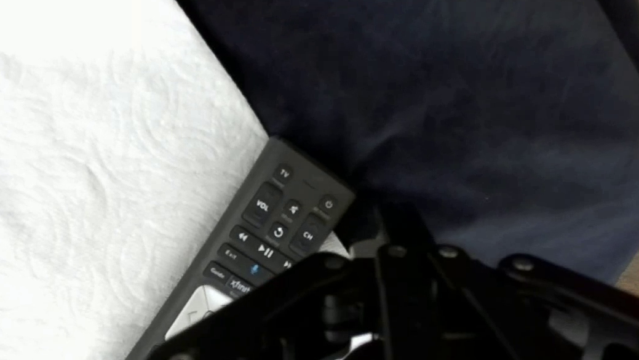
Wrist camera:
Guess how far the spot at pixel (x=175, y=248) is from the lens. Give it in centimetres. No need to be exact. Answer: 22 centimetres
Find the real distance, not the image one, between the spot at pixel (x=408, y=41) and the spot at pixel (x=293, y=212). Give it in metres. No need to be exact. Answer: 0.11 metres
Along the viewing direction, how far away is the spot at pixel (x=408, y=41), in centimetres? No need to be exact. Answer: 24 centimetres
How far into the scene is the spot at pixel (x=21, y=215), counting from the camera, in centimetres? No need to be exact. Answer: 20 centimetres
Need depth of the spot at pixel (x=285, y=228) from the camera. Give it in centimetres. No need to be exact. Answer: 21 centimetres
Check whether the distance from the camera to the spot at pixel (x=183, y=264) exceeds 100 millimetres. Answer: Yes
